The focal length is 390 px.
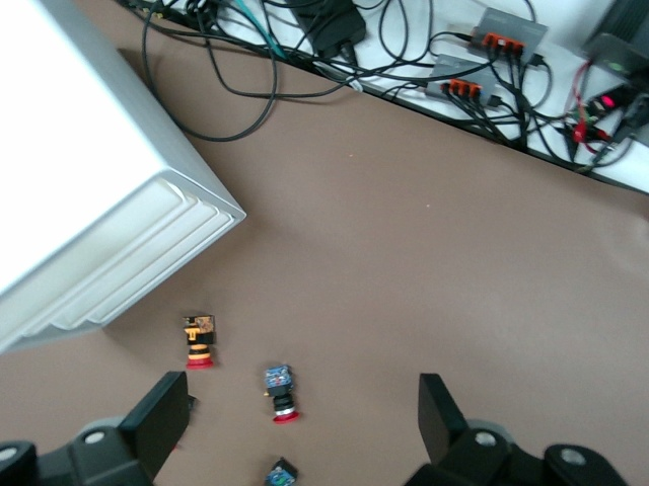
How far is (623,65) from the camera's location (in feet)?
1.85

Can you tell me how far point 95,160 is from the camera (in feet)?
1.03

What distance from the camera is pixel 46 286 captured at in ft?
1.15

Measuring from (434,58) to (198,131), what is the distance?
385 millimetres

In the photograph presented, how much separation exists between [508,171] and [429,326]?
265 mm

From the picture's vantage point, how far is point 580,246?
23.11 inches

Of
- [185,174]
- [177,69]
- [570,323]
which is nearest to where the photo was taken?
[185,174]

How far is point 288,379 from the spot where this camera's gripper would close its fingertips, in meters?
0.42

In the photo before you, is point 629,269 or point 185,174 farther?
point 629,269

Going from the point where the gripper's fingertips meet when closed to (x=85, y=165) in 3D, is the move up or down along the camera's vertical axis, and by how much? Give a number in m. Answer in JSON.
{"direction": "up", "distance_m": 0.128}

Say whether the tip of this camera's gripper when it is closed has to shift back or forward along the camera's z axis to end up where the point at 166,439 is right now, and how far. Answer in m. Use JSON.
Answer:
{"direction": "back", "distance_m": 0.032}

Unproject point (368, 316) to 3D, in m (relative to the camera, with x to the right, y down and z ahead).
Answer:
(0.061, 0.103, 0.588)

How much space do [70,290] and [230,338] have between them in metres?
0.25

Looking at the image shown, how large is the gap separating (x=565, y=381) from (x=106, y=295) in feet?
2.15

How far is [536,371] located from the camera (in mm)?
577

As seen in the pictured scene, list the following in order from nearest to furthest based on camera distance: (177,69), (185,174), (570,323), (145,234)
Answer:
(185,174) → (145,234) → (570,323) → (177,69)

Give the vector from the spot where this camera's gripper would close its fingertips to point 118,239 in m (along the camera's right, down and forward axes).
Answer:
(-0.187, -0.070, 0.203)

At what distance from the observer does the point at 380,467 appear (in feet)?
1.88

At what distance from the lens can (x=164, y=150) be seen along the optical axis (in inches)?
13.82

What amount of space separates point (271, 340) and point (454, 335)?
0.27 meters

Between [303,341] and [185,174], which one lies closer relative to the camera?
[185,174]

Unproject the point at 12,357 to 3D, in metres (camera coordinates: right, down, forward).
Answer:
(-0.483, 0.170, 0.598)

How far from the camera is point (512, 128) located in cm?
59.8

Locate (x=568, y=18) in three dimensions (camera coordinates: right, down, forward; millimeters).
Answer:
(379, -360, 613)

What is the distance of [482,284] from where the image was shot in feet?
1.93

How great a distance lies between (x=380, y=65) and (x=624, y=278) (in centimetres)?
49.2

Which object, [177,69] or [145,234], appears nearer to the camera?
[145,234]
